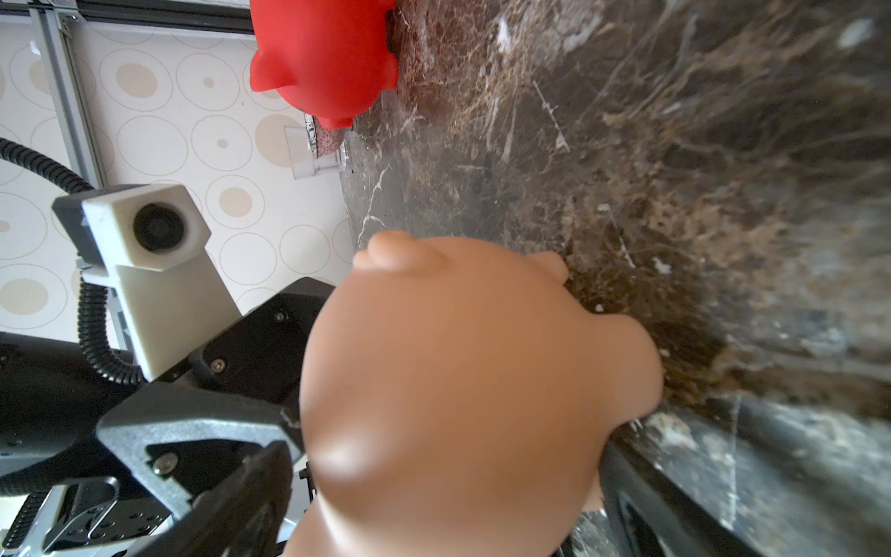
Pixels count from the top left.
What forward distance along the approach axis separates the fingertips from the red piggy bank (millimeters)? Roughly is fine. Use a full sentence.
Only counting the approach direction, the red piggy bank is forward of the fingertip plane by 207 millimeters.
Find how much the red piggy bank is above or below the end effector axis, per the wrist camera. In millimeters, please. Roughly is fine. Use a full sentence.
In the tool frame, the up-or-down offset from the tool line to the red piggy bank is 120 millimeters up.
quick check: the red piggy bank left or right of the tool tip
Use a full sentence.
The lateral correction needed for the red piggy bank is to the left.
